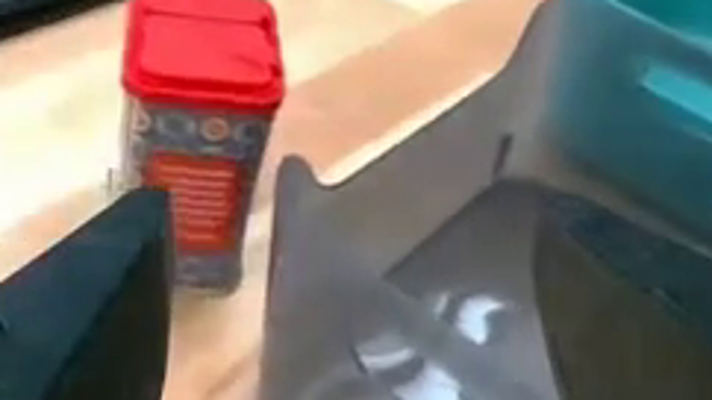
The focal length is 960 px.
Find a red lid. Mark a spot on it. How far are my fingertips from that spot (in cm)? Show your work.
Where the fingertips would meet: at (332, 237), depth ~ 11.0 cm
Red lid: at (198, 36), depth ~ 29.5 cm
Ahead = object depth - fingertip depth = 29.5 - 11.0 = 18.5 cm
Right of the fingertips ~ -2.4 cm
Down from the fingertips ~ -3.0 cm
Distance = sqrt(ahead**2 + right**2 + down**2) = sqrt(18.5**2 + (-2.4)**2 + (-3.0)**2) = 18.9 cm
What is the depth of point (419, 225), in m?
0.354
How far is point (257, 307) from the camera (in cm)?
31.5
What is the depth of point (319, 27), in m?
0.483
